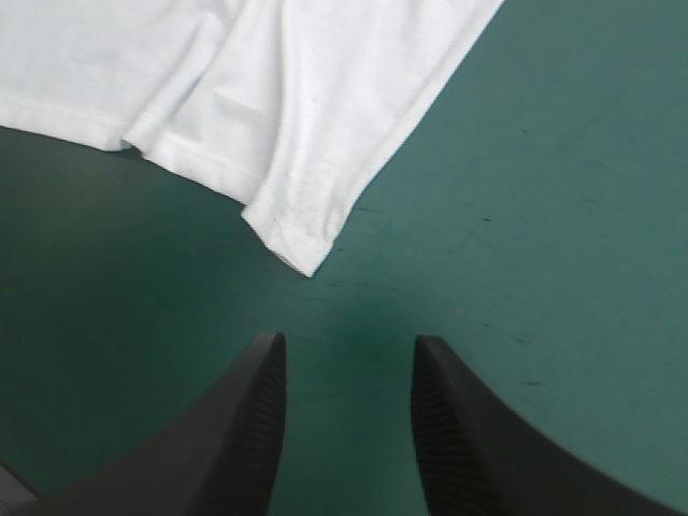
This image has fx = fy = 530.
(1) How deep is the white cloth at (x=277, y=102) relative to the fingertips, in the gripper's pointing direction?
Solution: 22.0 centimeters
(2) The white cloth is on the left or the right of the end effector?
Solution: Left
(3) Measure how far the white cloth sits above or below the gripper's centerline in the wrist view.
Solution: 3.4 centimeters up
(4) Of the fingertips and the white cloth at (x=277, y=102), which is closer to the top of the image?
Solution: The white cloth at (x=277, y=102)
